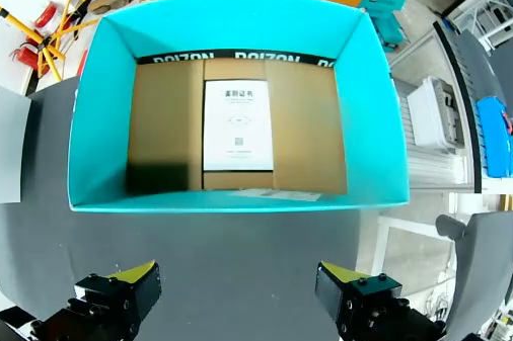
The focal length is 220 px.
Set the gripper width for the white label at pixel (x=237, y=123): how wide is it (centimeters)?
roughly 11.2 centimeters
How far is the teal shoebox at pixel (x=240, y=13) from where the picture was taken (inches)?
It's roughly 9.1 inches from the lens.
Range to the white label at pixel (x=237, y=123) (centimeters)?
I'd estimate 34.5 centimeters.
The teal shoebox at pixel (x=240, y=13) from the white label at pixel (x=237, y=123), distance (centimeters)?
Estimated: 18.5 centimeters.
